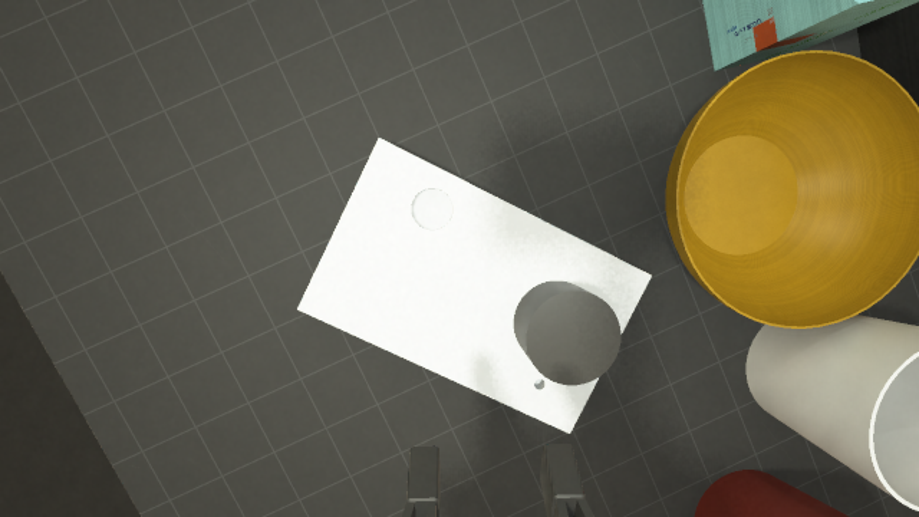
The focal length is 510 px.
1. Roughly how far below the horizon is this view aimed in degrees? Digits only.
83
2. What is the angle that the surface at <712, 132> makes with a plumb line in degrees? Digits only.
45
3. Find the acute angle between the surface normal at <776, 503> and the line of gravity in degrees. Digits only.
82
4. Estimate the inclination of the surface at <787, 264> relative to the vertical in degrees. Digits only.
42
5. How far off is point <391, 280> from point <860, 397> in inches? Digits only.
7.9
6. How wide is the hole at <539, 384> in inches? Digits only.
0.2
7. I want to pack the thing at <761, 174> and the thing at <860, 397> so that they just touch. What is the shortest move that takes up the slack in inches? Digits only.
0.3
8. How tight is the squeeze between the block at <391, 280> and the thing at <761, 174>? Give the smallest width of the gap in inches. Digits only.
0.6
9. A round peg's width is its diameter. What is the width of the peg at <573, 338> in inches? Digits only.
1.6
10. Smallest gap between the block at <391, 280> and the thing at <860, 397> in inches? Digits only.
3.1
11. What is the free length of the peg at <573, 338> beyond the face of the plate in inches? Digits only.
1.2
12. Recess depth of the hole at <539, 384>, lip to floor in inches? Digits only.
0.3
